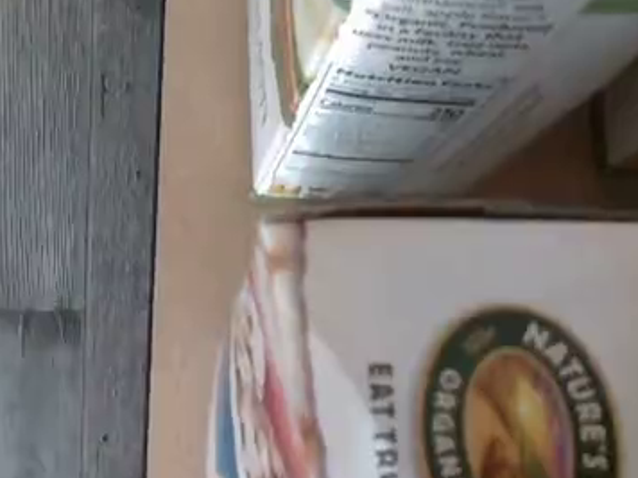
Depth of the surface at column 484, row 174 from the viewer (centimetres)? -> Estimated at 31.3 centimetres.
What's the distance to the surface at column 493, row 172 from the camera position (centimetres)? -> Somewhere near 34.0 centimetres.
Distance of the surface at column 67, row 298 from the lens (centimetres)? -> It's roughly 39.7 centimetres from the lens.
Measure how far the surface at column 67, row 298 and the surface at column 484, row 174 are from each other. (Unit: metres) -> Roughly 0.169 metres.
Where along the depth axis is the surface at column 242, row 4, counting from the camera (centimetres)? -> 34.1 centimetres or so.
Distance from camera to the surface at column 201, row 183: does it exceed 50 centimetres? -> No.
